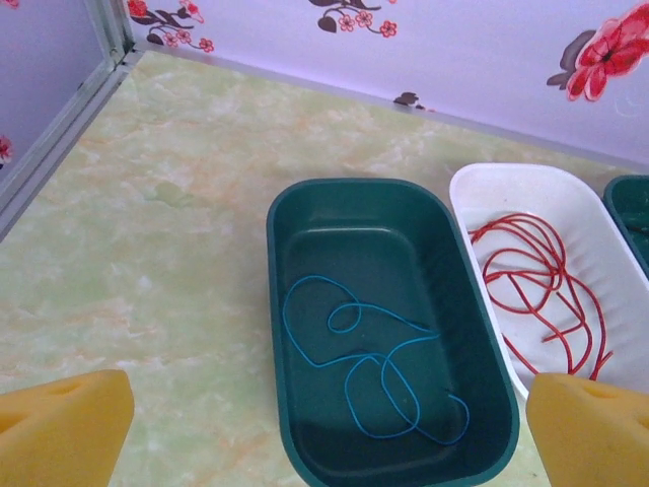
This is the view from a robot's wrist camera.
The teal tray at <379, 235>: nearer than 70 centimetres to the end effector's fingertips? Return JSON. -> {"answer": true}
